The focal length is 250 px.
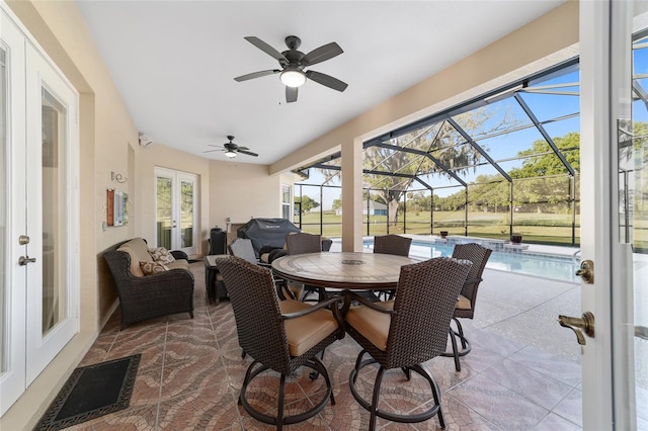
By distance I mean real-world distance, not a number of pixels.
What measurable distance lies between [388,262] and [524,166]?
293 inches

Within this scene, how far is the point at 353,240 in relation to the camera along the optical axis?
4.24 m

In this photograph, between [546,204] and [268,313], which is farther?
[546,204]

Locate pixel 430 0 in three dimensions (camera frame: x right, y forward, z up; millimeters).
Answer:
(826, 1923, 1663)

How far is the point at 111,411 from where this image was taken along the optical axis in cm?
158

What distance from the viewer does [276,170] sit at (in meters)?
7.78

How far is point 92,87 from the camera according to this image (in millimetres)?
2416

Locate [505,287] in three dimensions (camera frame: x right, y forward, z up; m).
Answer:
(3.03, 4.14, -1.20)

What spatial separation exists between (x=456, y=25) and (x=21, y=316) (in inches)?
154

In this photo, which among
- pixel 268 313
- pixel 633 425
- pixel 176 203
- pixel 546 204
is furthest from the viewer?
pixel 546 204

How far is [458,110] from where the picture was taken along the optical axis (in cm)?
364

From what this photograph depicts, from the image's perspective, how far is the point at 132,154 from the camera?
473 centimetres

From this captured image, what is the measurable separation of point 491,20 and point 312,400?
3330 millimetres

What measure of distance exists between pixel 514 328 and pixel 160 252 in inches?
194

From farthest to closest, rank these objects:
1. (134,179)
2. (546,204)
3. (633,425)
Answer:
(546,204) → (134,179) → (633,425)

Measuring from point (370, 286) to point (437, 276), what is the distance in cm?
51

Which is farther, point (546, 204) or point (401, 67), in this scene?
point (546, 204)

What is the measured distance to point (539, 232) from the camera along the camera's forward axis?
8.51 metres

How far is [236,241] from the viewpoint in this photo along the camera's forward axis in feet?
11.2

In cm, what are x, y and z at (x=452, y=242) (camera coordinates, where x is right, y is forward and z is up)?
(477, 927, -100)

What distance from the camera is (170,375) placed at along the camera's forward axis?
75.7 inches

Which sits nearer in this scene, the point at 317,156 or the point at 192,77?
the point at 192,77

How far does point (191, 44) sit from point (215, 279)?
2808 millimetres
